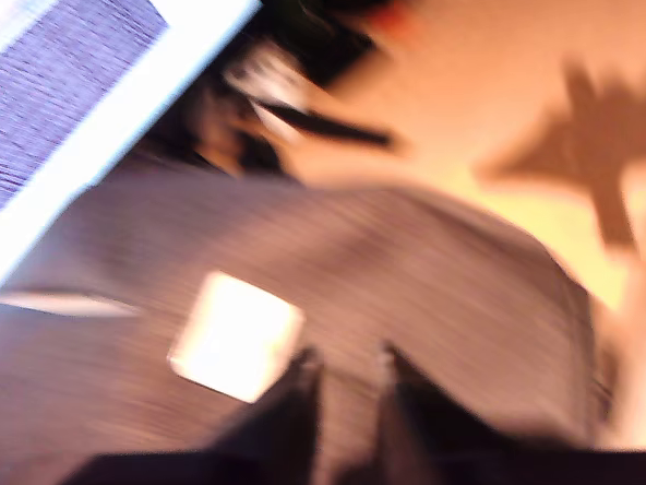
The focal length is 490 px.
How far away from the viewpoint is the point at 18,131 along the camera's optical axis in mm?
464

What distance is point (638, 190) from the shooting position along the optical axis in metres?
0.399

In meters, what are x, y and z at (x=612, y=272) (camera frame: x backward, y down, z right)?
(-0.370, 0.023, 0.219)

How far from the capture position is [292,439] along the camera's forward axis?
9.6 cm

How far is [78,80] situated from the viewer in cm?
48.9

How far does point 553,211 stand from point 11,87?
0.490 meters

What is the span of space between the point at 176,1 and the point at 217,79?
0.370 feet

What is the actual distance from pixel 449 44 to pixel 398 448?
58.7 centimetres

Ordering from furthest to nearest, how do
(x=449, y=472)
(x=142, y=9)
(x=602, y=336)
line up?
(x=142, y=9) > (x=602, y=336) > (x=449, y=472)

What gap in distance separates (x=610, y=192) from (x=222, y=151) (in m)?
0.438

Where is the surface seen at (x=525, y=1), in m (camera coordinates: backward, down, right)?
(-0.591, -0.286, 0.241)

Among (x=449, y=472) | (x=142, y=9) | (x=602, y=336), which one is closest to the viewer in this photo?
(x=449, y=472)

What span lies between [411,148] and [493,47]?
6.36 inches

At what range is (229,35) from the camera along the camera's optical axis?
23.17 inches

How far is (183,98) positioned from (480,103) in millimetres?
350

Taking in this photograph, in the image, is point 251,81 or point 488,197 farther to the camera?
point 251,81

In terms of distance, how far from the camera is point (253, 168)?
590mm

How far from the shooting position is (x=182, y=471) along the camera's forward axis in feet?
0.183

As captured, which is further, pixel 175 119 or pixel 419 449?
pixel 175 119

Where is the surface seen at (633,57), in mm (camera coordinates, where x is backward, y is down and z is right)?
(-477, -179, 301)

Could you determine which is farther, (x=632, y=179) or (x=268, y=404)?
(x=632, y=179)

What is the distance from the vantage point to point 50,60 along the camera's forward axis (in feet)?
1.531

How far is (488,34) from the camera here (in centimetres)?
58.2
